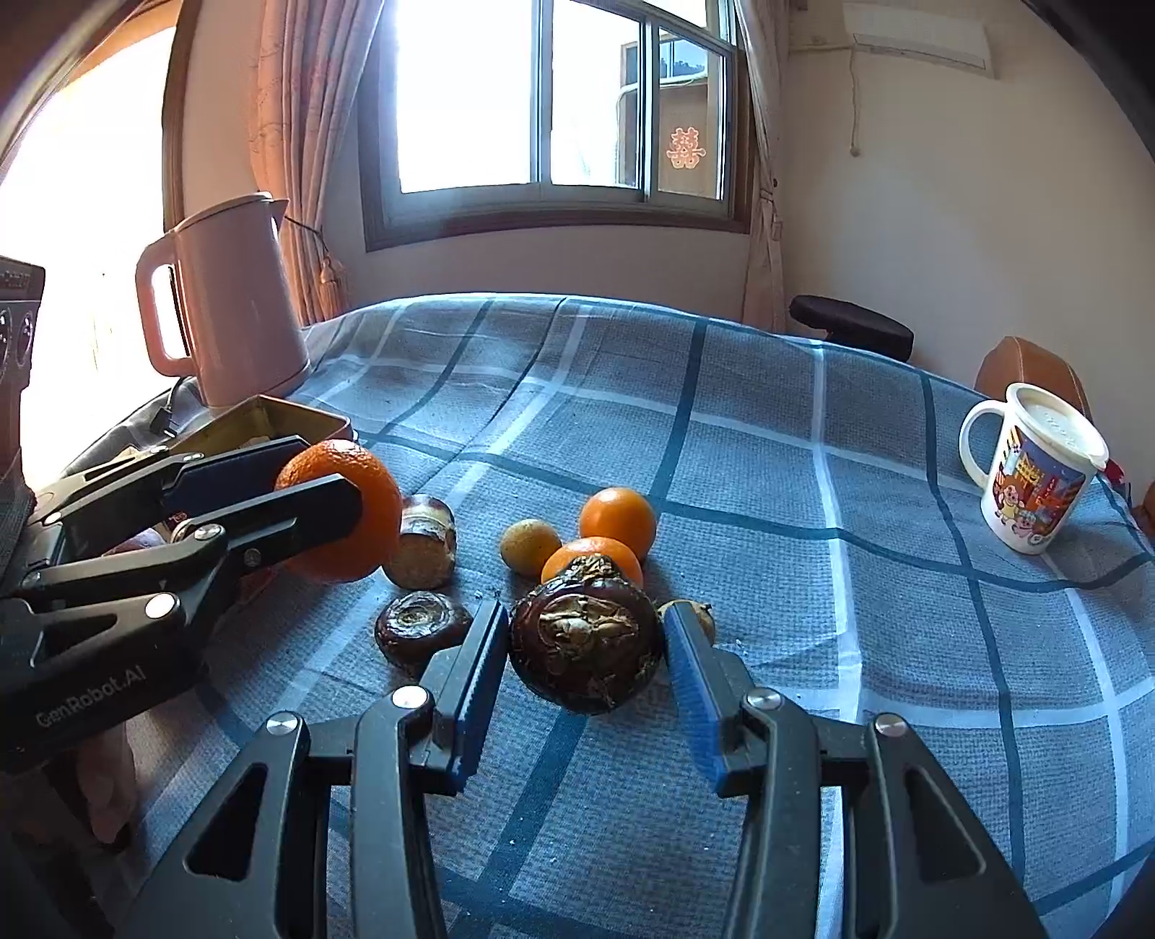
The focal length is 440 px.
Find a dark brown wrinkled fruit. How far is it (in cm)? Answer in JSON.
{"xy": [587, 643], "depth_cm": 10.6}
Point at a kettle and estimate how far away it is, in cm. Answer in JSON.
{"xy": [234, 308], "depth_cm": 31.6}
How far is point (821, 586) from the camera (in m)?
0.19
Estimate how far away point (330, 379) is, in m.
0.38
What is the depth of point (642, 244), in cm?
153.2
